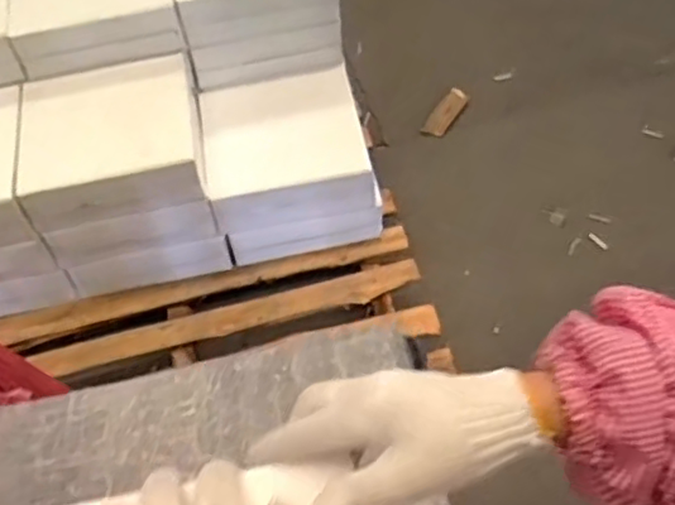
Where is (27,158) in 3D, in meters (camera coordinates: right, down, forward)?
(-0.654, -0.198, 1.507)

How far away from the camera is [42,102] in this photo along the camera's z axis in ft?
4.847

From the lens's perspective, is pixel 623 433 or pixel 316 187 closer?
pixel 623 433

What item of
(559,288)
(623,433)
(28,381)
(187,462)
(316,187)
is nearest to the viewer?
(623,433)

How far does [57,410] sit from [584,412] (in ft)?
1.996

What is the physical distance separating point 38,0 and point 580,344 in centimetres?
140.9

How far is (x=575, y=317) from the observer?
396mm

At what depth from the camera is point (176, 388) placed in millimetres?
796

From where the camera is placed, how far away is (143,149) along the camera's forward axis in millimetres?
1504

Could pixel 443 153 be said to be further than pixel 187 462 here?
Yes

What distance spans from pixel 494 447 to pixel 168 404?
49.5cm

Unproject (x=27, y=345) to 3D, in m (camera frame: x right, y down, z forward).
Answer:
(-0.618, 0.185, 1.426)

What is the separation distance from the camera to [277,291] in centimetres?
152.7

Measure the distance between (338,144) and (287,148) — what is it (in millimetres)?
111

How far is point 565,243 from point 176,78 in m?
0.948

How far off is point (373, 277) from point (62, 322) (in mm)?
639

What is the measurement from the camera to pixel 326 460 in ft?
1.332

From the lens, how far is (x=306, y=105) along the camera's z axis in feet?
5.384

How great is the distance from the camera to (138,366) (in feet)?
4.627

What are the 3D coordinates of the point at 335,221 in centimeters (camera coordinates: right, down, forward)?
(-0.4, -6.3, 146.3)

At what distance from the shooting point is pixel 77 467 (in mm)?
758

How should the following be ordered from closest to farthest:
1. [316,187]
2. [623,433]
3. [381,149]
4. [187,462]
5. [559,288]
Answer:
1. [623,433]
2. [187,462]
3. [316,187]
4. [559,288]
5. [381,149]

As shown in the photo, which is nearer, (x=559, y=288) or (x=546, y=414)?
(x=546, y=414)
